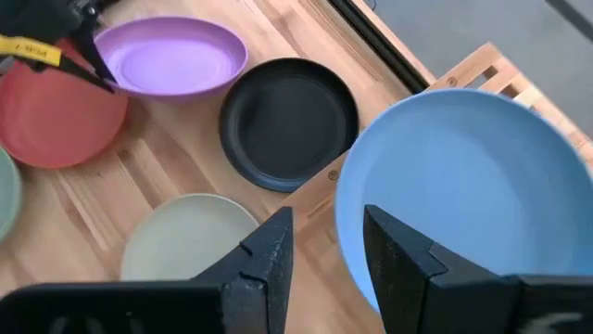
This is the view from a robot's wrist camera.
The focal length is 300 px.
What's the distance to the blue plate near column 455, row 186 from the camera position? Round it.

~10 inches

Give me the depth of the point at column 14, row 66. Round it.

~17 inches

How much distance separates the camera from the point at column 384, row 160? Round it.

~9 inches

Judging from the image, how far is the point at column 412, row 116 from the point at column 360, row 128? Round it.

~8 inches

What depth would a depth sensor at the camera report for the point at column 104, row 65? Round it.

~13 inches

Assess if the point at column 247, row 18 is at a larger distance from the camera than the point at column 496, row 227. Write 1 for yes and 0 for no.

1

